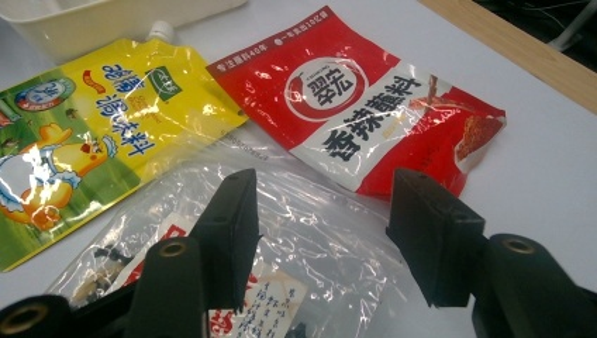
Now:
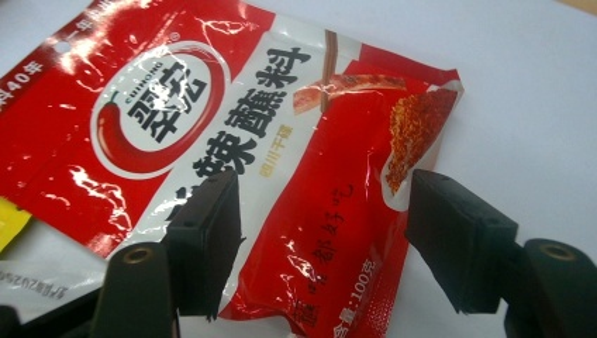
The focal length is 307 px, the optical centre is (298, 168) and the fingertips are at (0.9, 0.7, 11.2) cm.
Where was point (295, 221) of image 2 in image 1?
[402, 159]
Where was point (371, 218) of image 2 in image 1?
[446, 166]
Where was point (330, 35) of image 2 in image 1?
[433, 78]
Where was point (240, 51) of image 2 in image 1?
[376, 73]
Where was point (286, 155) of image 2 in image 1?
[400, 129]
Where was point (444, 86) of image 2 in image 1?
[496, 118]
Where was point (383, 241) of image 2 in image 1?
[449, 183]
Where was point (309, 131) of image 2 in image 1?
[416, 119]
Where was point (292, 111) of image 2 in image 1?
[408, 108]
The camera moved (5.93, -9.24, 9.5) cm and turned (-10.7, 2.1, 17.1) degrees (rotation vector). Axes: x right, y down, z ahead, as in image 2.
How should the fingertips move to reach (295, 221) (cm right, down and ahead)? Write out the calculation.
Match in image 1: (402, 159)
Lens distortion: small
With the camera's turn undone = (402, 159) rotated by (10.7, -2.1, -17.1) degrees = (377, 72)
Shift in y = 72 - 221 = -149 px
Pixels from centre = 72 - 168 = -96 px
Depth = (focal length × move down - pixels from centre × move ahead) / shift = (307 × (-9.24) - (-96) × 9.5) / (-149) = (-2836.68 - (-912)) / (-149) = -1924.68 / (-149) = 12.9 cm
Right of the camera = (x - centre x) × depth / focal length = (295 - 298) × 12.9 / 307 = -0.1 cm
Down from the camera = (y - centre y) × depth / focal length = (221 - 168) × 12.9 / 307 = 2.2 cm
Offset = (right, down, depth) - fingertips = (-0.1, 2.2, 12.9) - (0.9, 0.7, 11.2) = (-1.0, 1.5, 1.7) cm
Is that point where the fingertips would close? no
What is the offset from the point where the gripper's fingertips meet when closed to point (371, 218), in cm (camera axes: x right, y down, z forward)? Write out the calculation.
Match in image 1: (446, 166)
Lens distortion: small
With the camera's turn undone = (446, 166) rotated by (10.7, -2.1, -17.1) degrees = (421, 66)
Shift in y = 66 - 218 = -152 px
Pixels from centre = 66 - 168 = -102 px
Depth = (focal length × move down - pixels from centre × move ahead) / shift = (307 × (-9.24) - (-102) × 9.5) / (-152) = (-2836.68 - (-969)) / (-152) = -1867.68 / (-152) = 12.3 cm
Right of the camera = (x - centre x) × depth / focal length = (371 - 298) × 12.3 / 307 = 2.9 cm
Down from the camera = (y - centre y) × depth / focal length = (218 - 168) × 12.3 / 307 = 2.0 cm
Offset = (right, down, depth) - fingertips = (2.9, 2.0, 12.3) - (0.9, 0.7, 11.2) = (2.0, 1.3, 1.1) cm
Is that point where the fingertips would close? maybe
